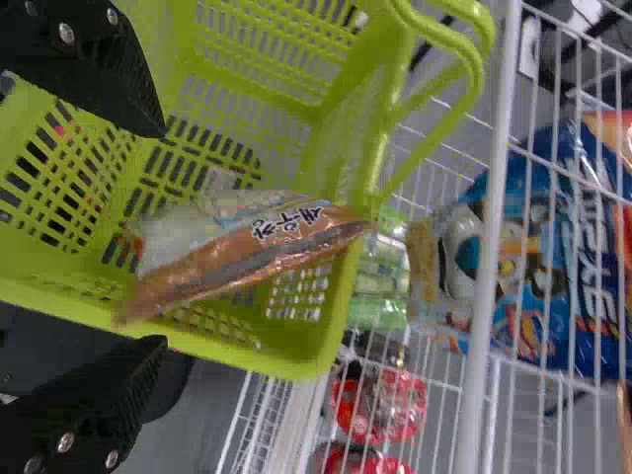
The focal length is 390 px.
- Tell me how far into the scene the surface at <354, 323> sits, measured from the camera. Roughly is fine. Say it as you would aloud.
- Seven hundred fifty-five millimetres.
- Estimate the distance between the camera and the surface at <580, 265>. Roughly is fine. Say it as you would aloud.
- Three hundred sixty-five millimetres.
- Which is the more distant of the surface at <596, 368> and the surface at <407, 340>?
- The surface at <407, 340>.
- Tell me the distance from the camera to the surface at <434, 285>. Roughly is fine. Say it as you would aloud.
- Four hundred eighty-five millimetres.
